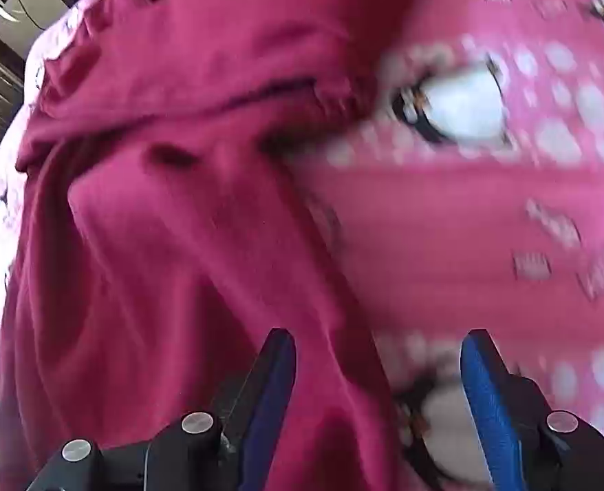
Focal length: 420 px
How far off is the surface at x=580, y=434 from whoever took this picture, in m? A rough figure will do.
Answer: roughly 0.06 m
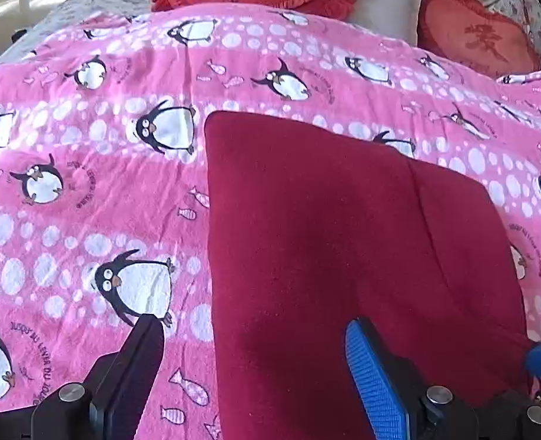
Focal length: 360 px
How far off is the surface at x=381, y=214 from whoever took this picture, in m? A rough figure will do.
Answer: roughly 0.19 m
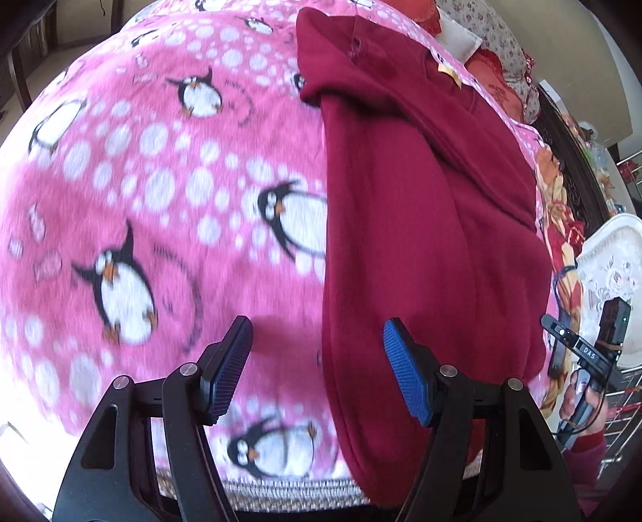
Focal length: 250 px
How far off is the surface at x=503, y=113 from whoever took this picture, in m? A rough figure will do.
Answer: roughly 0.38 m
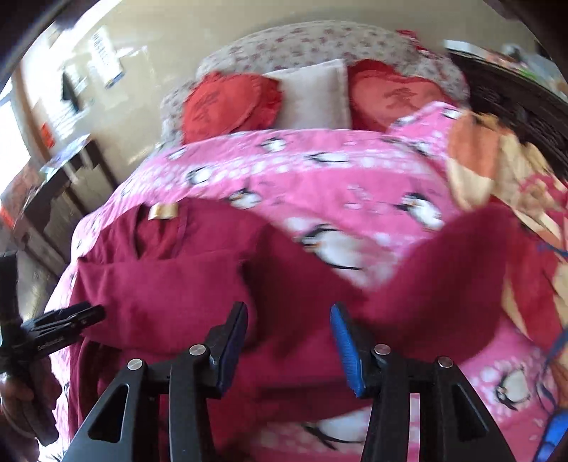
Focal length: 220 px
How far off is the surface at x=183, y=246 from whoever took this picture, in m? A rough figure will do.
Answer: roughly 0.23 m
